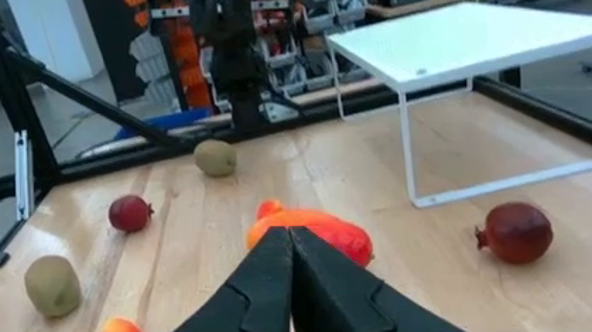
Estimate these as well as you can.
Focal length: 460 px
What's the left-right, up-down, front-back correction to get the jaws on the tan fruit at [51, 279] (centimeters)? Count right and up and forward as positive.

(-19.1, -19.7, 27.3)

For the next grasp on the dark red pomegranate at [516, 235], shift left or shift right?

right

Given the gripper's current pointing direction, how far ahead of the fingertips is the dark red pomegranate at [516, 235] (centimeters)?

20.9

